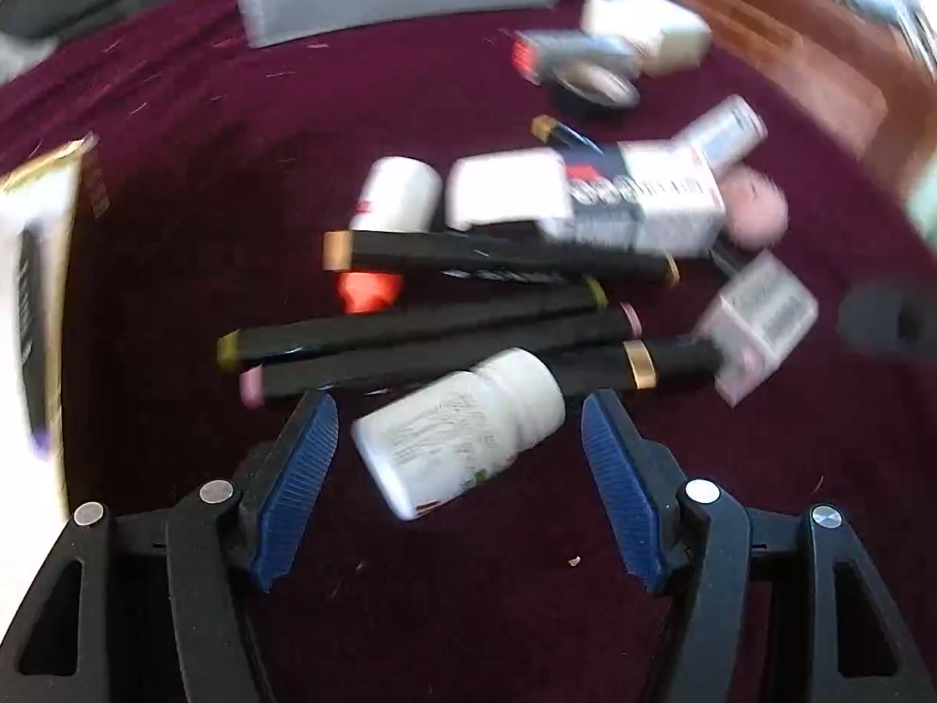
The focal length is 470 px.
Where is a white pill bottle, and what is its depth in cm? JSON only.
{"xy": [460, 428], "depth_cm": 11.9}
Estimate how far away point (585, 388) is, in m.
0.145
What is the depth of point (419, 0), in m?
0.343
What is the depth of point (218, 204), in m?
0.210
